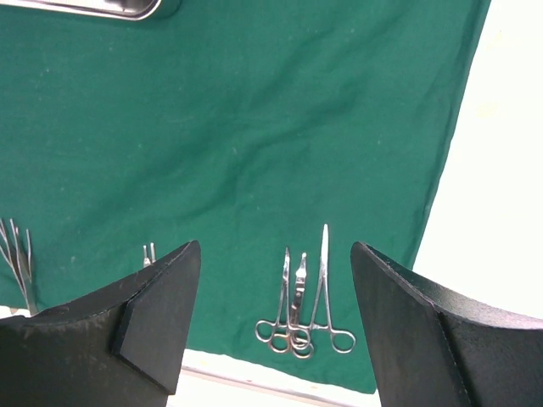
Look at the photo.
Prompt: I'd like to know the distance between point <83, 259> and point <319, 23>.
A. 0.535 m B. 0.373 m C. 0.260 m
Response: B

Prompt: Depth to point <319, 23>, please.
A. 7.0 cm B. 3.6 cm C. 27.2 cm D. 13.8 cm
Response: C

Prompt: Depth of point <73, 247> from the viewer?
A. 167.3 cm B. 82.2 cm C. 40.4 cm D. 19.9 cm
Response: C

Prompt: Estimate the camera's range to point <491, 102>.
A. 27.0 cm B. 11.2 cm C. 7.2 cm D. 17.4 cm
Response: A

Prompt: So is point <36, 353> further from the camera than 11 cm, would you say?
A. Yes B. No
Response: B

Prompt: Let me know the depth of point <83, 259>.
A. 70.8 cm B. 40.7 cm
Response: B

